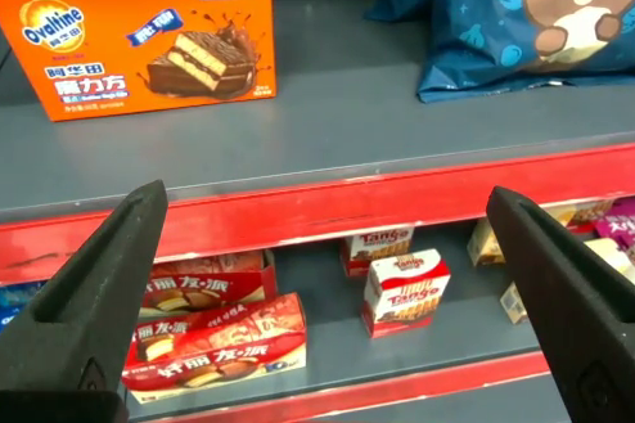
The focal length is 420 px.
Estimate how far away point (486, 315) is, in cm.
68.1
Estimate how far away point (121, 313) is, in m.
0.09
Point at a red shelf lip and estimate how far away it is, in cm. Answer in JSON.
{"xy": [7, 253], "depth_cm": 27.0}
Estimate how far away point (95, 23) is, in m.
0.29
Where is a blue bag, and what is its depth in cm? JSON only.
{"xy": [528, 31], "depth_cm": 30.9}
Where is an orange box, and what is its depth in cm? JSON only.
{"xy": [138, 44], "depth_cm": 30.6}
